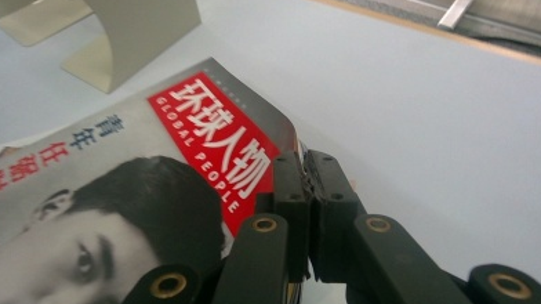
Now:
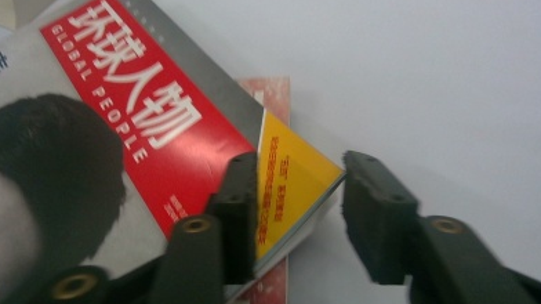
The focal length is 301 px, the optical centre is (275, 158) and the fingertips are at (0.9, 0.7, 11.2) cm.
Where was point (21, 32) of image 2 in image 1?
[131, 100]
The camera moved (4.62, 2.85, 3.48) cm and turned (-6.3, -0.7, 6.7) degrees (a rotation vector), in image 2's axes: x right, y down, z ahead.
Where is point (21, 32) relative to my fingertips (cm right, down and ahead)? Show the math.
In image 1: (131, 100)
Lens distortion: small
Without the rotation = (131, 100) rotated by (6.3, 0.7, -6.7) degrees = (124, 83)
Disparity in x = 124 − 21 = 103 px
Pixels from centre = 124 − 275 = -151 px
Depth = (focal length × move right − pixels from centre × move ahead) / disparity = (301 × 4.62 − (-151) × 3.48) / 103 = (1390.62 − (-525.48)) / 103 = 1916.1 / 103 = 18.6 cm
Right of the camera = (x − centre x) × depth / focal length = (21 − 275) × 18.6 / 301 = -15.7 cm
Down from the camera = (y − centre y) × depth / focal length = (32 − 158) × 18.6 / 301 = -7.8 cm
Offset = (right, down, depth) − fingertips = (-15.7, -7.8, 18.6) − (0.9, 0.7, 11.2) = (-16.6, -8.5, 7.4) cm
Between the fingers? no
